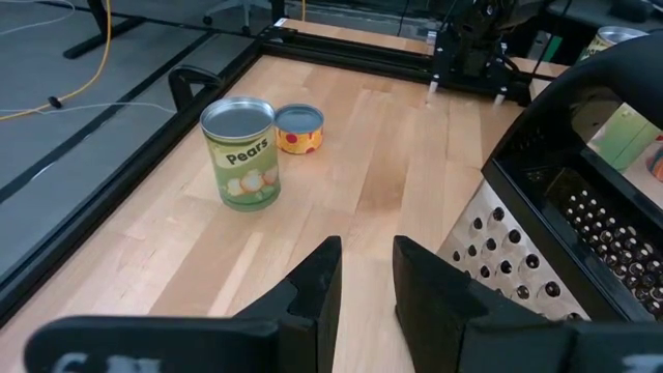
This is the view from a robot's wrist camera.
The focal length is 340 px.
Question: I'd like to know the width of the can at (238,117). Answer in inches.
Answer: 2 inches.

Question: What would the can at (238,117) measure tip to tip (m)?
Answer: 0.11 metres.

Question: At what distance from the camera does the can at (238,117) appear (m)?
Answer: 0.31 metres.

